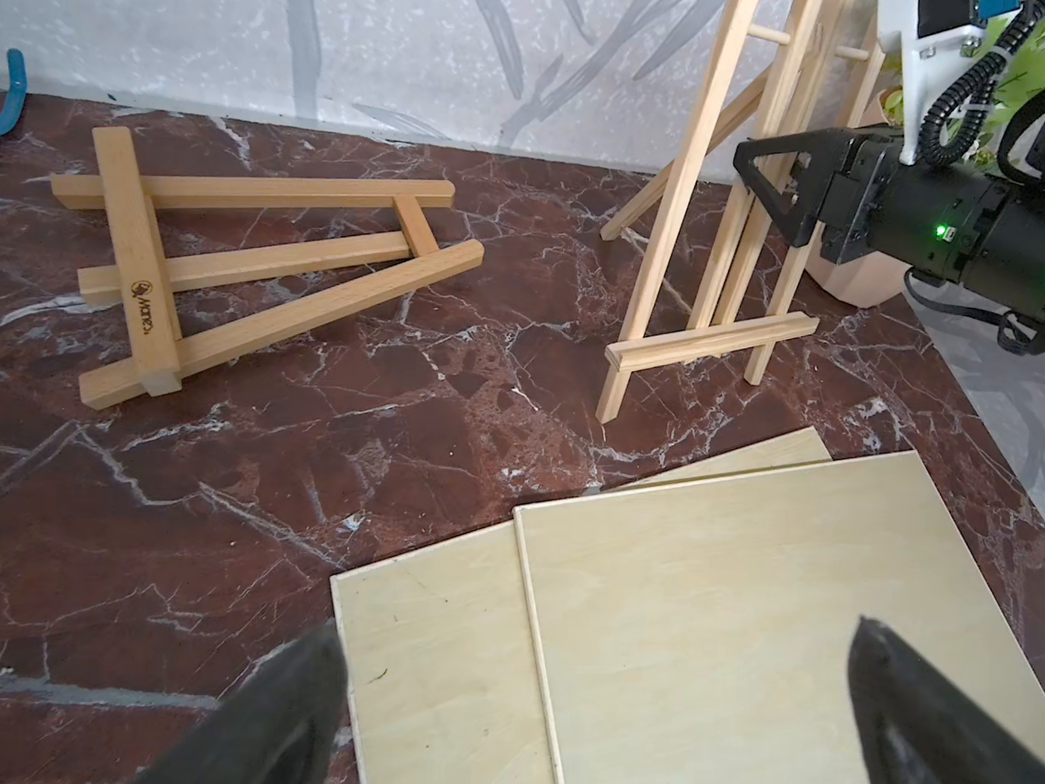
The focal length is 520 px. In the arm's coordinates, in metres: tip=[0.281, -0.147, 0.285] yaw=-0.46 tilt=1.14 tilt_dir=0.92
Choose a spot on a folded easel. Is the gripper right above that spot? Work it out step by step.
Folded easel: at (132, 251)
Going straight down, the gripper lands at: (418, 729)
Gap right in the picture ≈ -0.223 m
Gap up in the picture ≈ 0.229 m
Picture right, in the arm's axes = (cos(yaw), sin(yaw)) = (cos(-0.46), sin(-0.46)) = (0.896, -0.444)
Picture up, in the arm's axes = (-sin(yaw), cos(yaw)) = (0.444, 0.896)
Move = gap right · picture right + gap up · picture up = -0.223 · (0.896, -0.444) + 0.229 · (0.444, 0.896) = (-0.098, 0.304) m
Goal = tip + move = (0.281, -0.147) + (-0.098, 0.304) = (0.183, 0.157) m
Distance to move = √((-0.098)² + 0.304²) = 0.319 m
Lined up (within 0.02 m)? 0.319 ≥ 0.02, so no
